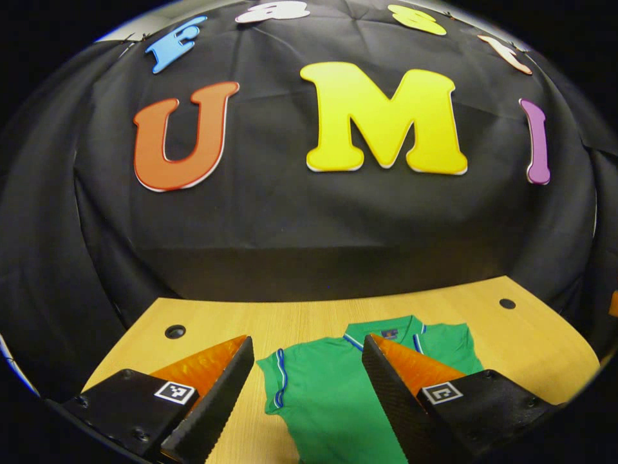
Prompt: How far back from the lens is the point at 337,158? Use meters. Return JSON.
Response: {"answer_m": 0.354}

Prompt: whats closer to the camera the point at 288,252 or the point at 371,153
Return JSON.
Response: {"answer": "point at 371,153"}

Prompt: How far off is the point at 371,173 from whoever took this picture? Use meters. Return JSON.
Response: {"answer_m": 0.364}

